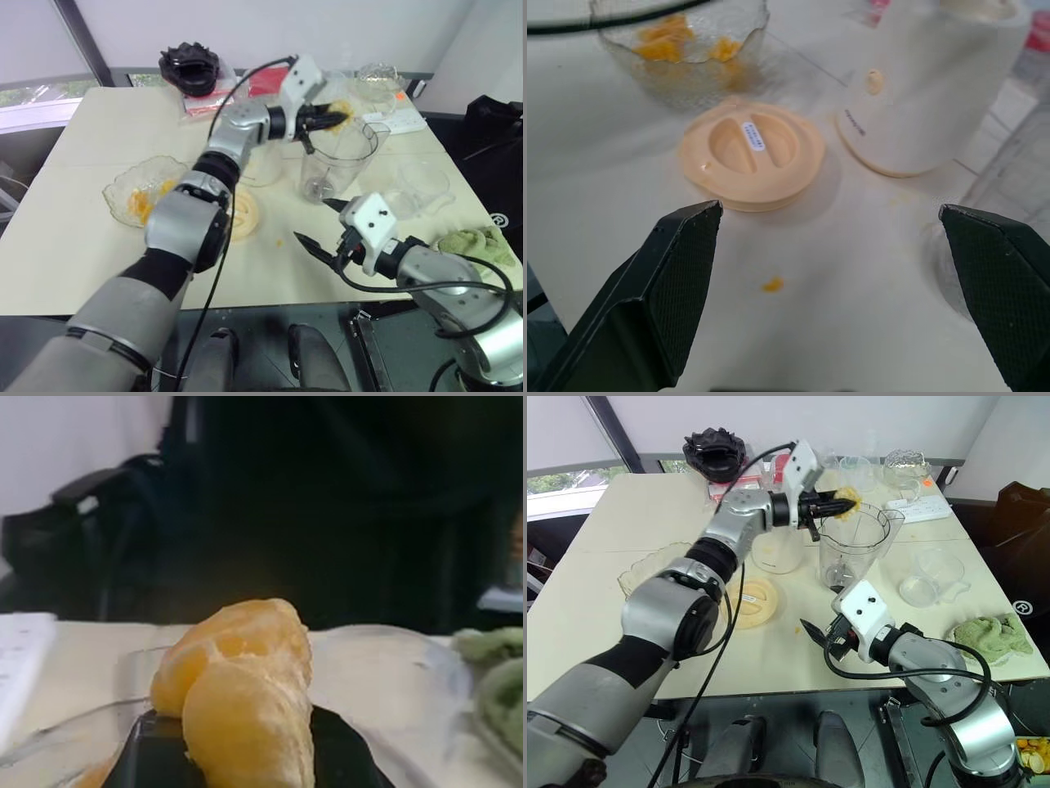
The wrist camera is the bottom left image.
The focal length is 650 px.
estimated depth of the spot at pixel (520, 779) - 39.9 cm.
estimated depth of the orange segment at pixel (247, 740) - 6.7 cm.
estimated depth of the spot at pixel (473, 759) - 41.3 cm.
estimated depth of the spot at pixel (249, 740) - 6.7 cm.
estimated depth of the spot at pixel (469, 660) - 50.4 cm.
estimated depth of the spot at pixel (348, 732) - 7.8 cm.
